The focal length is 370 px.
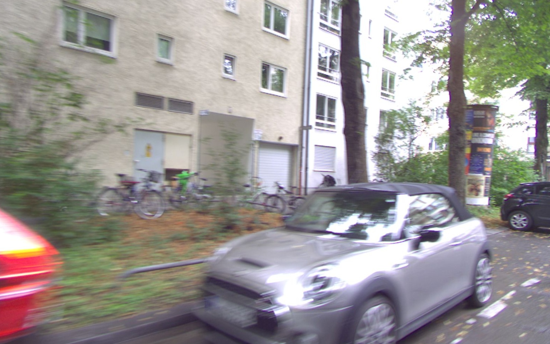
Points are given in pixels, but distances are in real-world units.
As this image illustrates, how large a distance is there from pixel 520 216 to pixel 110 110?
13391mm

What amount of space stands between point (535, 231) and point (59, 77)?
1225 cm

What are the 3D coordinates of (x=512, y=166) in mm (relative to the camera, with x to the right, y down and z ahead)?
(10343, -229, 16836)

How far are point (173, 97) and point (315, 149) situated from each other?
884cm

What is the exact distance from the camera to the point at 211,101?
1567 cm

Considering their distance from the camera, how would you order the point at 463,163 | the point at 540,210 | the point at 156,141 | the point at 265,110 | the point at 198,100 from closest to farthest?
1. the point at 540,210
2. the point at 463,163
3. the point at 156,141
4. the point at 198,100
5. the point at 265,110

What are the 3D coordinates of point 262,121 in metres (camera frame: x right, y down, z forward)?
(-0.60, -2.30, 17.72)

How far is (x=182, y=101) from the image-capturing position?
14780 mm

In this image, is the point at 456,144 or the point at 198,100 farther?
the point at 198,100

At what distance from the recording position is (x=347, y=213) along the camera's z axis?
506 centimetres

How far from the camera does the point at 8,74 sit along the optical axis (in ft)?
20.1

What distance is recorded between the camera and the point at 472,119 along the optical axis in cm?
1484

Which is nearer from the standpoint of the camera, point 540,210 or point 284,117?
point 540,210

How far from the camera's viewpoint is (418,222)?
433cm

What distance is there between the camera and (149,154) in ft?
45.6

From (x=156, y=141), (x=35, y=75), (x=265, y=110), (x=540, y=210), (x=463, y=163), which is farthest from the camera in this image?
(x=265, y=110)

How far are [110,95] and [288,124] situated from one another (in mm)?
8844

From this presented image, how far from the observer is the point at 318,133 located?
20.5 m

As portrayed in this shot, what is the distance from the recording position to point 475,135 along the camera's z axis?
48.4 feet

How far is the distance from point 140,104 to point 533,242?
12.5 meters

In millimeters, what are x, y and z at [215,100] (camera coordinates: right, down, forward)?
(-2529, -2899, 15823)

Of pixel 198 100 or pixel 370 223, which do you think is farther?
pixel 198 100

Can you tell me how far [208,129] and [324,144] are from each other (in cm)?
648
